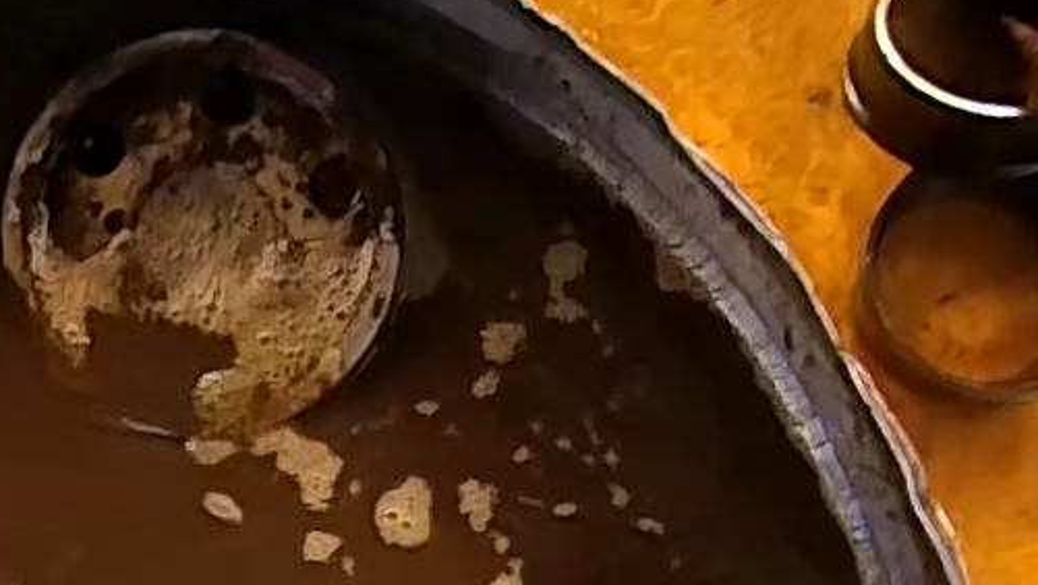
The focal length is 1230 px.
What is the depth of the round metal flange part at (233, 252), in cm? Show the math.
Opposite edges: (204, 28), (204, 438)
Real size ≈ 12.5 cm
Size in the image = 438 - 28 = 410 px
Depth = focal length * real size / size in the image = 1230 * 12.5 / 410 = 37.5 cm
